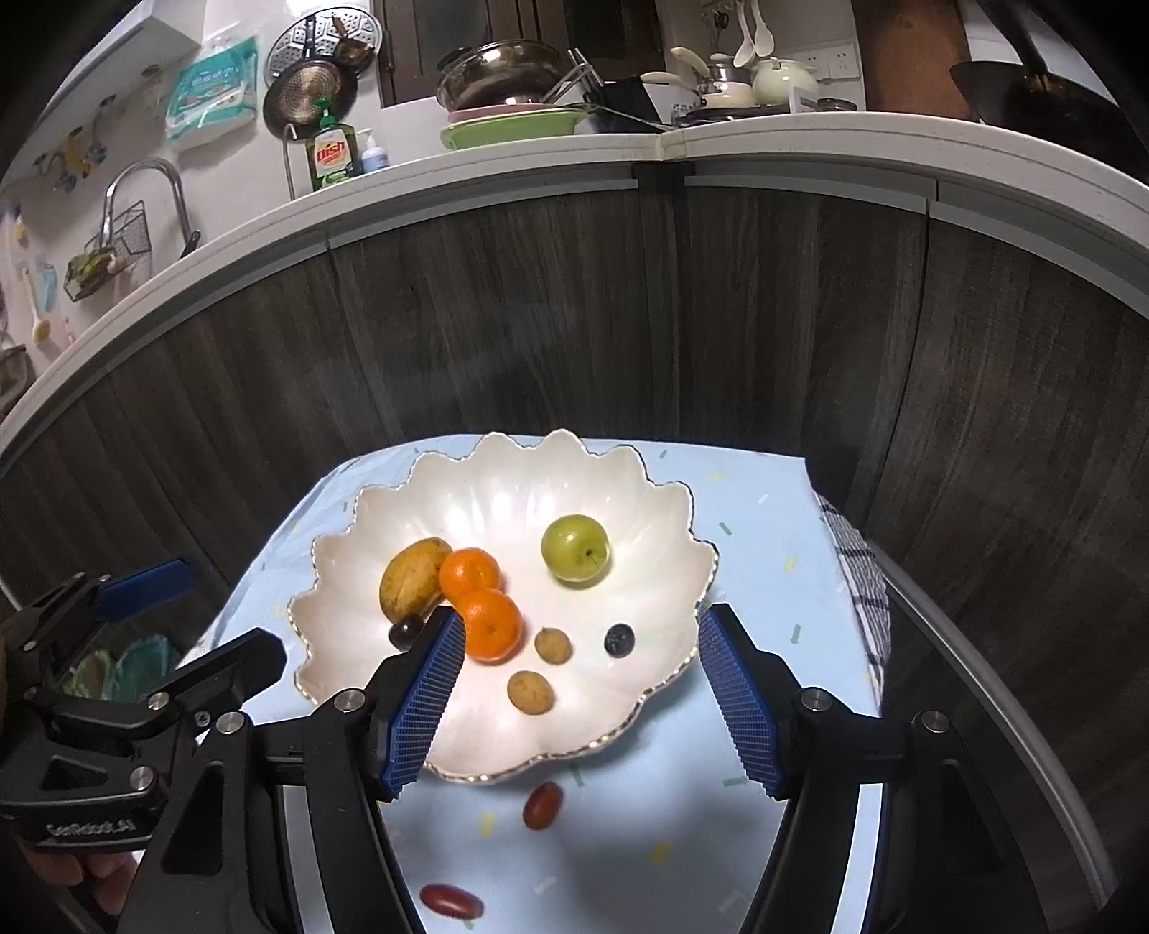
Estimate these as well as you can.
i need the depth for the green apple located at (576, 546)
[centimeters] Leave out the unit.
30.1
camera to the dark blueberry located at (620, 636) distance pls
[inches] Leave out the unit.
10.4
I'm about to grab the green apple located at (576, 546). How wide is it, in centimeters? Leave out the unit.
4.8
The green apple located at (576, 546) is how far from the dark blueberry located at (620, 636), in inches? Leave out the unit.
2.8
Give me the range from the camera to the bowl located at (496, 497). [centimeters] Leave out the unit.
37.9
